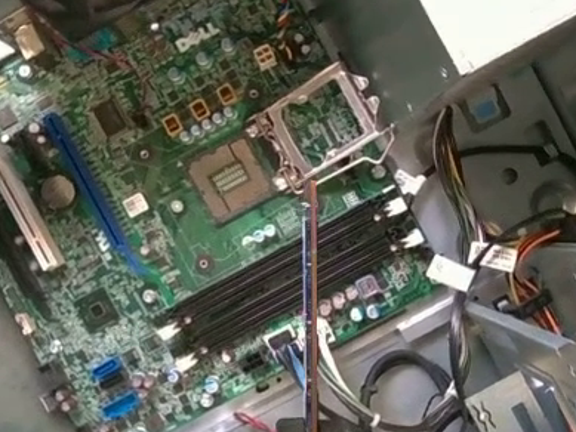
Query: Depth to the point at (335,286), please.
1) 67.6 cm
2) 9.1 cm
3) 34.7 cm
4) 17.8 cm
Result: 3
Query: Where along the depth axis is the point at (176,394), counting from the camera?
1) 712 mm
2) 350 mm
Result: 2
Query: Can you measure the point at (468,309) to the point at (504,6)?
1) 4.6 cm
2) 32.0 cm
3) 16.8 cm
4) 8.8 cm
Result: 3
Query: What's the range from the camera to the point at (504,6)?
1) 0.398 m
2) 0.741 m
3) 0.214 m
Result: 3
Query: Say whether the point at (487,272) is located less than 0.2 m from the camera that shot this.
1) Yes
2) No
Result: 2
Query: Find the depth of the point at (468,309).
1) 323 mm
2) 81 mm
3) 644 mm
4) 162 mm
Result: 1
